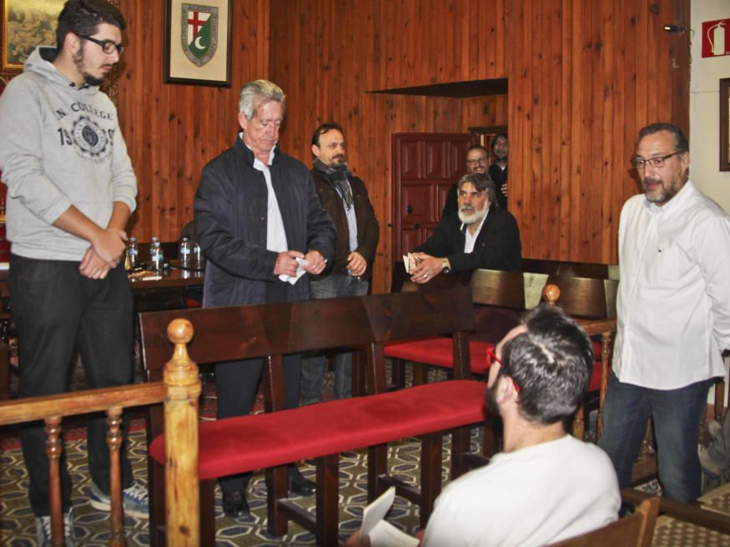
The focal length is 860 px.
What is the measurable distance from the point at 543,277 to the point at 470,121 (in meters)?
6.07

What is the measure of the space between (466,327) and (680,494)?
1.23 metres

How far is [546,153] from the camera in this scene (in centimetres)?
757

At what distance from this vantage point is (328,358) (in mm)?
6649

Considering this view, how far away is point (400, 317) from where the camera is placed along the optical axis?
3797mm

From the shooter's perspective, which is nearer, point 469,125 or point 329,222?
point 329,222

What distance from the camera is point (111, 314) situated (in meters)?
3.25

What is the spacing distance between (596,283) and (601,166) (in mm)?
3004

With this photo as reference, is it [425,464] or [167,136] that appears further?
[167,136]

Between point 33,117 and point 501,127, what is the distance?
758 centimetres

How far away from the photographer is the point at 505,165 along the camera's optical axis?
8.92 meters

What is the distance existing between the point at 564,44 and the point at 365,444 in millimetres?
5333

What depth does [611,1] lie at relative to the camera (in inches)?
275

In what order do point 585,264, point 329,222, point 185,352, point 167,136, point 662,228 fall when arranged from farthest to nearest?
point 167,136, point 585,264, point 329,222, point 662,228, point 185,352

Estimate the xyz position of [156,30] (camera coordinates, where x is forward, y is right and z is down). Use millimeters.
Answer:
(7758, -1873, -2185)

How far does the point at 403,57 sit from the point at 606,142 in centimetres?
274

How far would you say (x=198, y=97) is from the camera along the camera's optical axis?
798 centimetres

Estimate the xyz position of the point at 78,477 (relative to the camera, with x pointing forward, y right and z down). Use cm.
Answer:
(418, -138, 99)

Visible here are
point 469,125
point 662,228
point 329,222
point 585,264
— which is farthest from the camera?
point 469,125

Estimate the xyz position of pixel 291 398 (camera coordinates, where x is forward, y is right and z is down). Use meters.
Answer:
(3.71, -0.32, 0.54)

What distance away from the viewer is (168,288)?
5.46 metres

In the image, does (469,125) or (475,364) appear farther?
(469,125)

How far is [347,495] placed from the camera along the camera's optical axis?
3.97m
